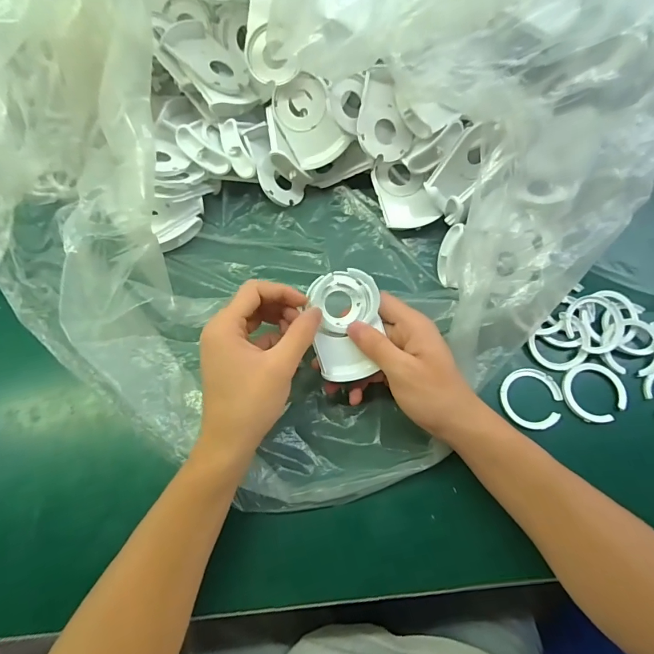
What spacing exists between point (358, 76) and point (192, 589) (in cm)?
43.6

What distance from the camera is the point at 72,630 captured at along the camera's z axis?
0.26m

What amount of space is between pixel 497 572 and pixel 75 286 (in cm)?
40.2

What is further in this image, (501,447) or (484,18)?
(484,18)

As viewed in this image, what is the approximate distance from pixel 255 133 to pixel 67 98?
17.8cm

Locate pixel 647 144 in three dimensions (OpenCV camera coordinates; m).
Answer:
(0.264, -0.151, 0.337)

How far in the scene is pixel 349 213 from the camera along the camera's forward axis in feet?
1.39

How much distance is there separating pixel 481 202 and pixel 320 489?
27.2 centimetres

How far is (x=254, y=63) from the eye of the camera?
1.246ft

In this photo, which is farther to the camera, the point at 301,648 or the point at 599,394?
the point at 301,648

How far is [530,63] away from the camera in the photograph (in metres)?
0.30

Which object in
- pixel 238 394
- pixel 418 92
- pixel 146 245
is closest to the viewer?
pixel 238 394

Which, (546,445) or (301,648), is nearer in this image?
(546,445)

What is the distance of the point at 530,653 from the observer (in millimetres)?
440

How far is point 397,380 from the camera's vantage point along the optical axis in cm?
29.5

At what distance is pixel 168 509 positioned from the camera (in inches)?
10.28

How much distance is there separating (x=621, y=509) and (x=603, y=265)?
0.760 feet

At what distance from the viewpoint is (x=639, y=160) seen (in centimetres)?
33.8

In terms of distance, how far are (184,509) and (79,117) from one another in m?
0.38

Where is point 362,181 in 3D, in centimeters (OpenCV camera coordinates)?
(3.7, -15.2, 42.6)

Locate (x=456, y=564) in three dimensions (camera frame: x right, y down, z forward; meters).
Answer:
(0.099, 0.181, 0.312)

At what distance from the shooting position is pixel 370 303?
32.3 cm

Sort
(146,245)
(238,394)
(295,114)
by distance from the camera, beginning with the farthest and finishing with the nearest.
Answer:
1. (295,114)
2. (146,245)
3. (238,394)
